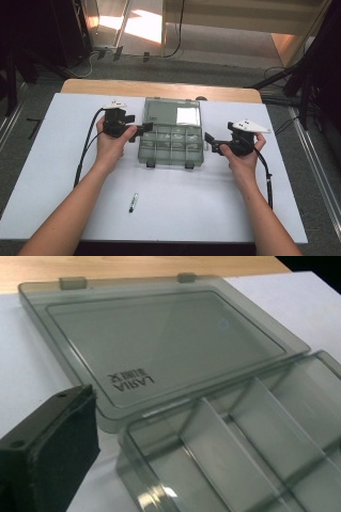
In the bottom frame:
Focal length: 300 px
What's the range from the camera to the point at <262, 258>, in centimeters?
51.1 centimeters.

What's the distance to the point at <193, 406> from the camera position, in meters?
0.164 meters.

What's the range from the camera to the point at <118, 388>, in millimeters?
205 millimeters.

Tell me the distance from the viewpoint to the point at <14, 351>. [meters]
0.199 meters.

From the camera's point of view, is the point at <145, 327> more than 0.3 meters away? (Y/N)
N.

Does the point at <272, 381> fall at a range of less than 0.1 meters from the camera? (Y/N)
N.

